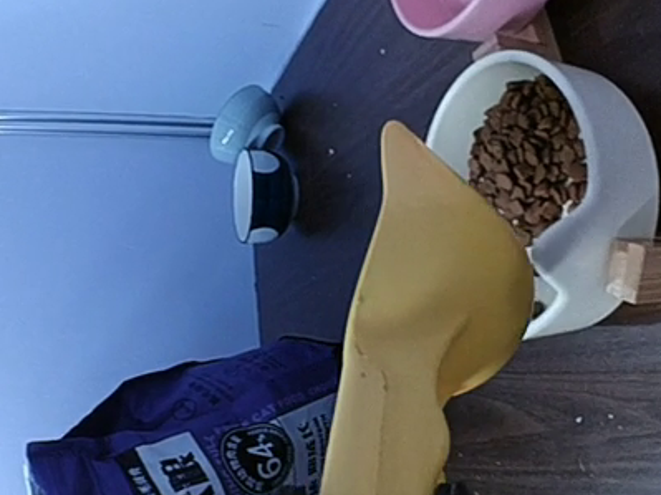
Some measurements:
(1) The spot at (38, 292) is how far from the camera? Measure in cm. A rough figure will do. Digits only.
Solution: 80
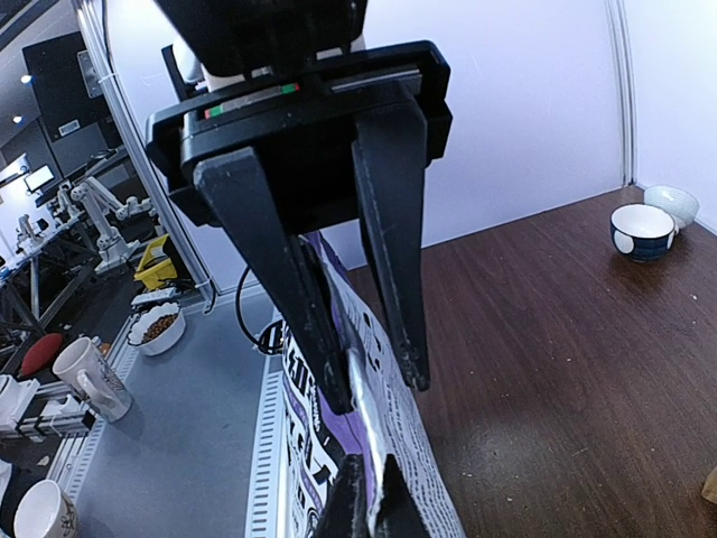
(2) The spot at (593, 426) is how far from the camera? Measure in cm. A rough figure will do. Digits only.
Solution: 33
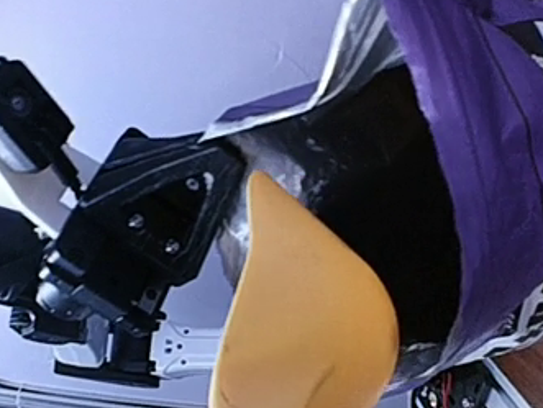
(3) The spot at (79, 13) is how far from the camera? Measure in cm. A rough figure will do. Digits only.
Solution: 63
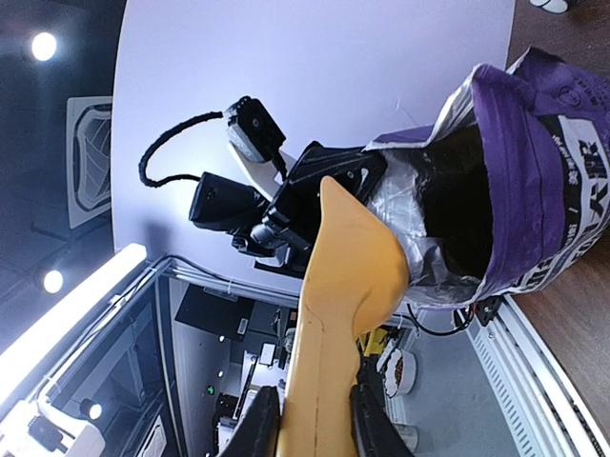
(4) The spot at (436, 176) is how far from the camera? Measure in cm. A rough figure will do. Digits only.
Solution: 23
